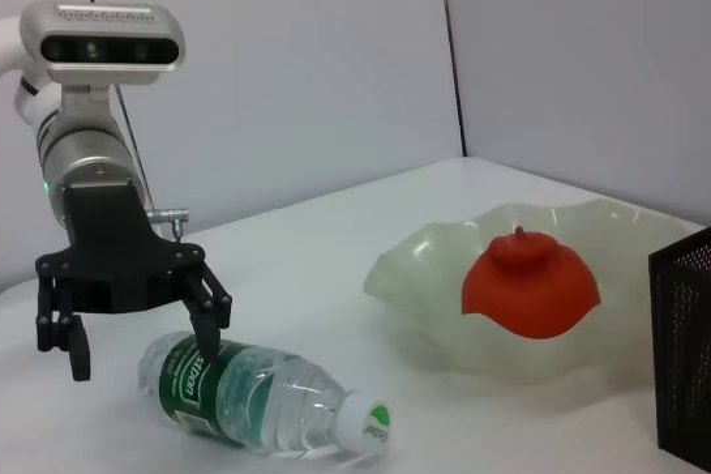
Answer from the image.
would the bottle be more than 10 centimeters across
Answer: No
